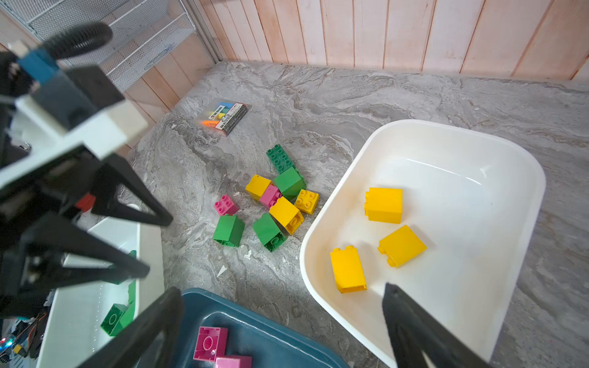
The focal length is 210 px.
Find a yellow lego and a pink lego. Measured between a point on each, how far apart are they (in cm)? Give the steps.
Yellow lego: pixel (350, 281), depth ≈ 22.8 cm
Pink lego: pixel (211, 340), depth ≈ 25.6 cm
Difference in the image plane ≈ 18.2 cm
Depth difference = 25.6 - 22.8 = 2.8 cm
Distance = sqrt(difference in the image plane^2 + depth difference^2) = sqrt(18.2^2 + 2.8^2) = 18.4 cm
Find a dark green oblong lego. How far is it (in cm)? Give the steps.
Position in the image: (268, 233)
Edge pixels: (258, 219), (278, 246)
Apparent size = sqrt((278 - 258)^2 + (246 - 219)^2) = 34 px
Real size ≈ 5.0 cm
Distance from the camera = focal length * real size / apparent size = 210 * 5.0 / 34 = 30.9 cm
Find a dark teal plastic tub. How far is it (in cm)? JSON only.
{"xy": [279, 348], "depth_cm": 24.5}
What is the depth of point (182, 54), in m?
0.745
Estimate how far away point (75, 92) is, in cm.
11.8
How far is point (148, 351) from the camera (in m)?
0.072
